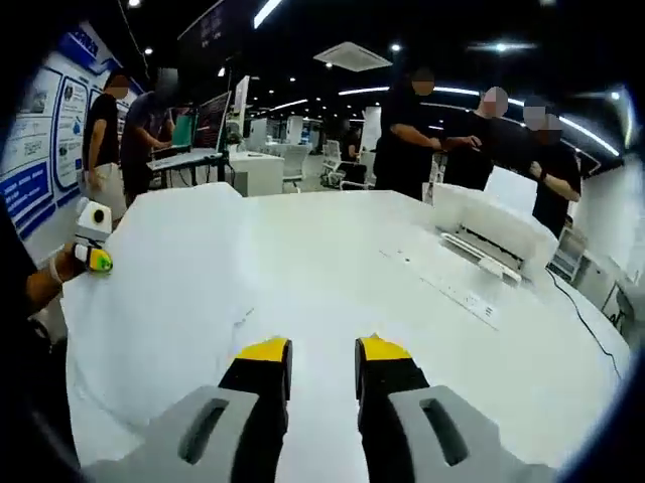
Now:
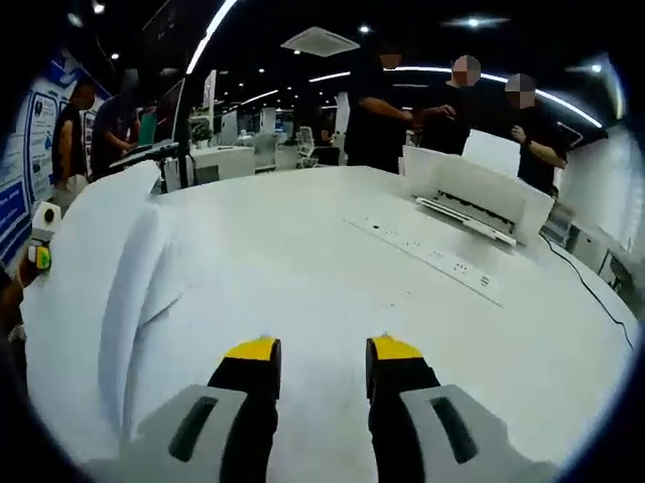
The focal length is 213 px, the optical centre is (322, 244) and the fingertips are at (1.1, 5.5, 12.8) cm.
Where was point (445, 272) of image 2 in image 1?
[457, 301]
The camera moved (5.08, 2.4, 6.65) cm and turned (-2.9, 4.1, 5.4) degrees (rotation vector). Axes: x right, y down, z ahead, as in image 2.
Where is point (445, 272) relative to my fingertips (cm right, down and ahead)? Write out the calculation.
In image 1: (457, 301)
Lens distortion: too large to triangulate
Depth ≈ 24.8 cm
Right of the camera ≈ 16.5 cm
Down from the camera ≈ 3.7 cm
From the fingertips = (right, down, depth) − fingertips = (16.5, 3.7, 24.8) − (1.1, 5.5, 12.8) = (15.4, -1.8, 12.0) cm
If I closed now, would that point be between the fingertips? no
